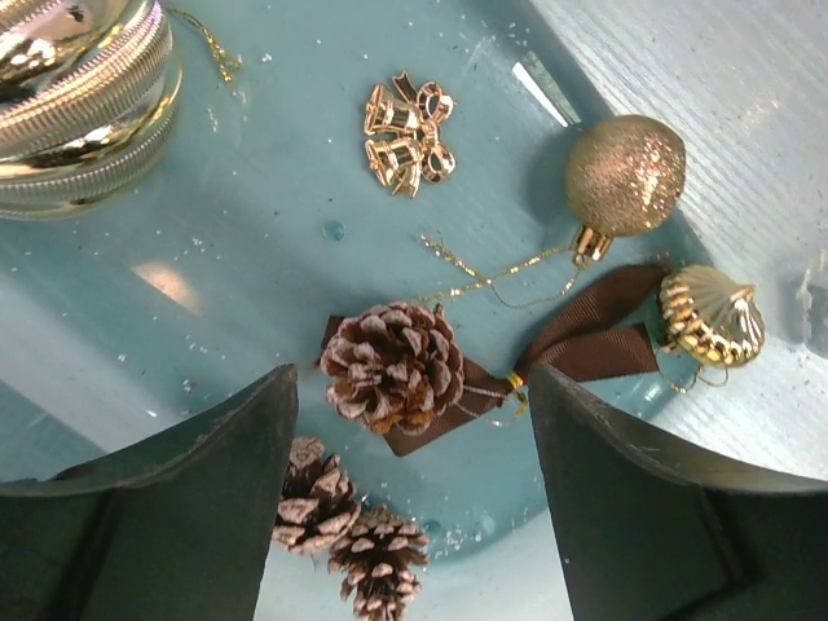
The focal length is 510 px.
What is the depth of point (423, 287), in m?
0.185
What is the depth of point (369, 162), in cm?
17.1
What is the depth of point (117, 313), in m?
0.178
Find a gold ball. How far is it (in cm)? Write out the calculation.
Pixel: (625, 167)
Edges: (624, 115), (624, 236)
Span in pixels = 236 - 115 = 121 px
True span ≈ 3.7 cm
Depth = focal length · true span / span in pixels = 510 · 3.7 / 121 = 15.6 cm
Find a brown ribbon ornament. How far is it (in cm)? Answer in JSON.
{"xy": [582, 342], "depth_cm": 18.7}
